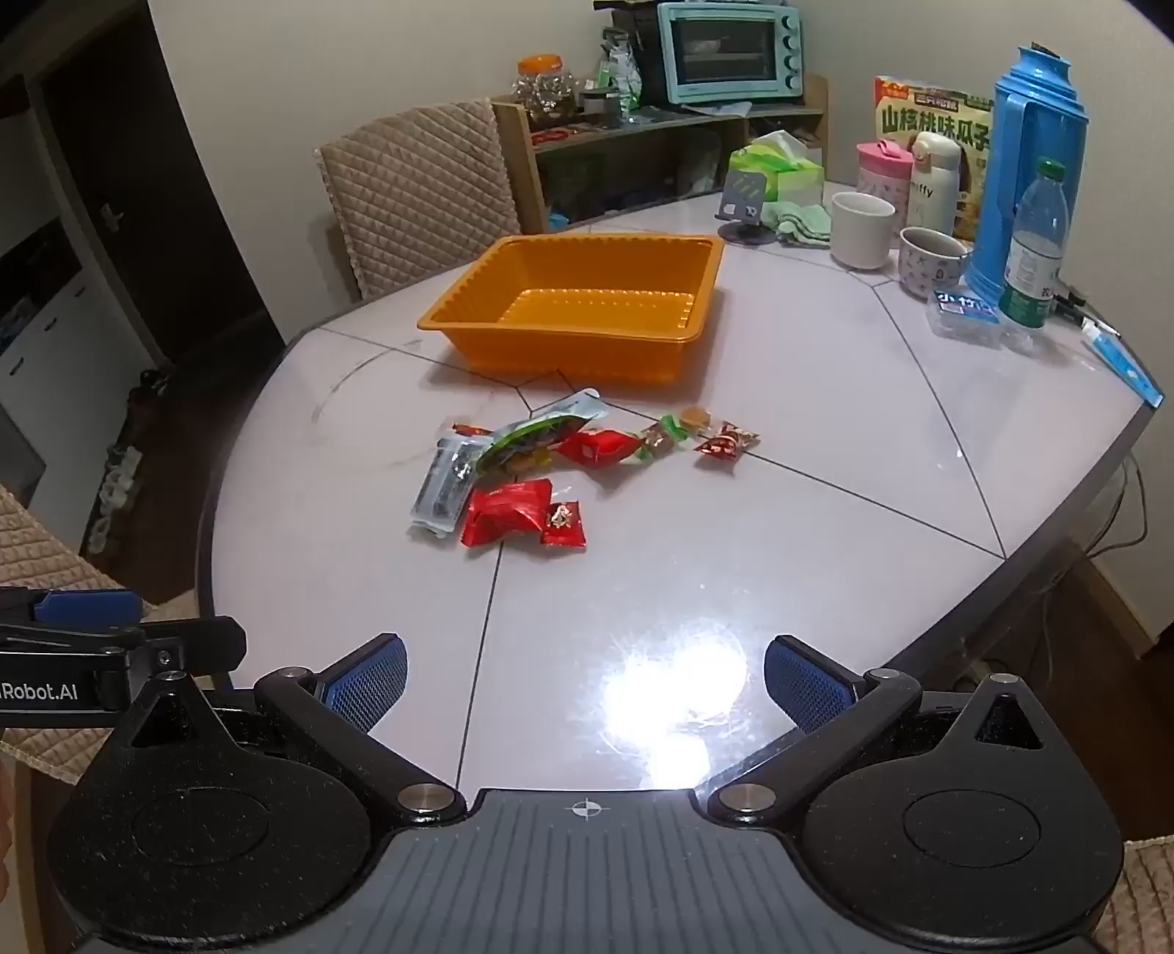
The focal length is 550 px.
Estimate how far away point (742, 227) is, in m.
0.702
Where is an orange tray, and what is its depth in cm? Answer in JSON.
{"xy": [585, 306], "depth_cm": 60.0}
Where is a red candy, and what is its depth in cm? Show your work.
Pixel: (519, 508)
Opposite edges: (466, 519), (550, 505)
Size in pixels = √((550 - 466)² + (519 - 505)²) = 85 px
Real size ≈ 6.3 cm
Distance = focal length · real size / size in pixels = 550 · 6.3 / 85 = 40.8 cm
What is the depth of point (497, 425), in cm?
48.9
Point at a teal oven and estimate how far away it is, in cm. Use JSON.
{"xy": [723, 51], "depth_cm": 104.4}
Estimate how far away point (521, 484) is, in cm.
39.3
